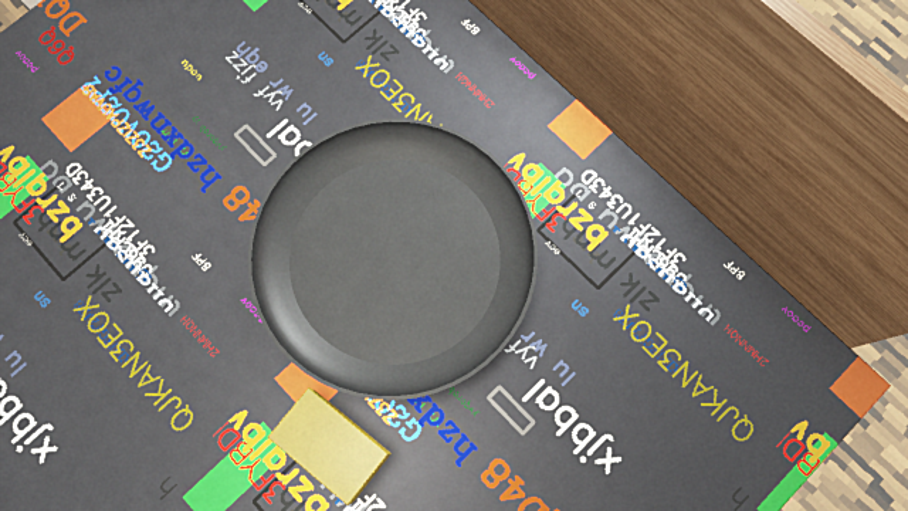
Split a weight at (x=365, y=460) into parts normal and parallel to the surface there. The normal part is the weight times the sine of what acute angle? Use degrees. 90 degrees.
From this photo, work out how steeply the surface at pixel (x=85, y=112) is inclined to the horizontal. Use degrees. 0 degrees.
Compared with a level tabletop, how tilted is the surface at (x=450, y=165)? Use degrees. 20 degrees.
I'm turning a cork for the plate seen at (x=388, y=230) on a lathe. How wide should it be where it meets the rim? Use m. 0.264 meters.
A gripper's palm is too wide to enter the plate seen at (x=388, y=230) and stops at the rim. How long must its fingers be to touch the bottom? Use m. 0.023 meters.
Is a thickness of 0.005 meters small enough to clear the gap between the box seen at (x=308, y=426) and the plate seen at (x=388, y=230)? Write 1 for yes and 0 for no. 1
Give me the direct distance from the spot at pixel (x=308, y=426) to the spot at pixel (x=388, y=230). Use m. 0.199 meters.
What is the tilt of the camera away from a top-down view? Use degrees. 14 degrees.
